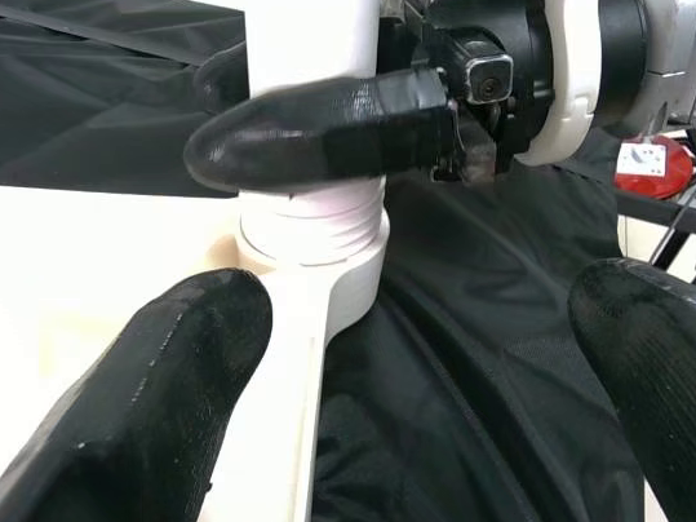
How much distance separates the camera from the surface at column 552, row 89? 0.138 metres.
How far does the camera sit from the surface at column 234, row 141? 0.133 metres.
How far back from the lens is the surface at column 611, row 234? 0.279 metres.
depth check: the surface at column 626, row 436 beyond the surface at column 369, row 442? No.
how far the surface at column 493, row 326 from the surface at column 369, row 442 0.078 metres.
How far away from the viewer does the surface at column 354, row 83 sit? 0.131 metres.
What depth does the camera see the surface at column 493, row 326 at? 0.227 metres.
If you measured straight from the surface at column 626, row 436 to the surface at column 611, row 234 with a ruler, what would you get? 0.227 metres.
